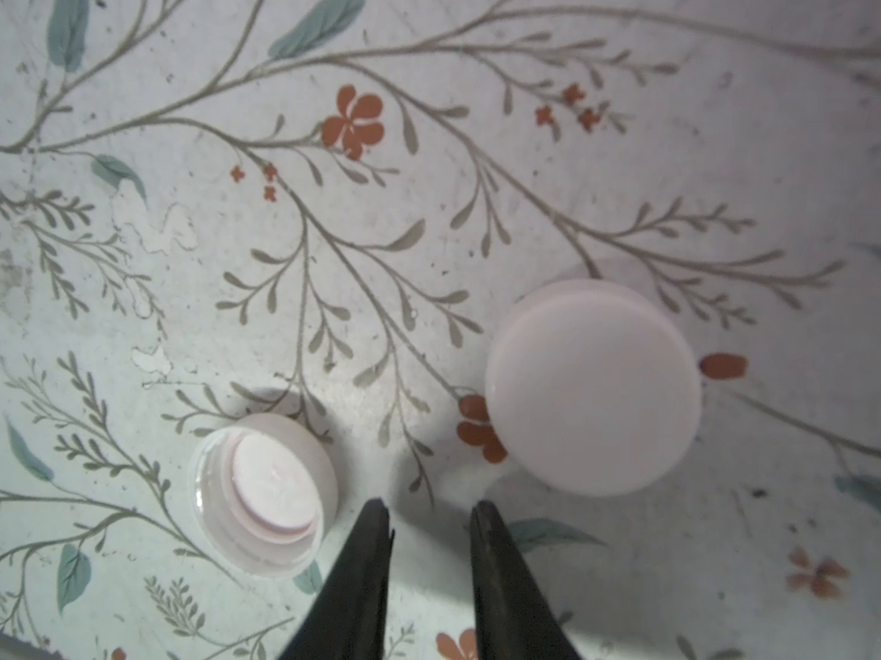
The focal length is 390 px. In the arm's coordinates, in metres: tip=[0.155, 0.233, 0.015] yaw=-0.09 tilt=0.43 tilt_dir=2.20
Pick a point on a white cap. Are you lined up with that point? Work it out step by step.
White cap: pixel (265, 479)
Spot straight below the gripper: (438, 512)
Offset right in the picture ≈ -0.050 m
Offset up in the picture ≈ 0.000 m
Picture right, in the arm's axes = (cos(yaw), sin(yaw)) = (cos(-0.09), sin(-0.09)) = (0.996, -0.090)
Picture up, in the arm's axes = (-sin(yaw), cos(yaw)) = (0.090, 0.996)
Move = offset right · picture right + offset up · picture up = -0.050 · (0.996, -0.090) + 0.000 · (0.090, 0.996) = (-0.050, 0.004) m
New position = tip + move = (0.155, 0.233) + (-0.050, 0.004) = (0.105, 0.237) m
Distance to move = √((-0.050)² + 0.004²) = 0.050 m
Lined up (within 0.02 m)? 0.050 ≥ 0.02, so no
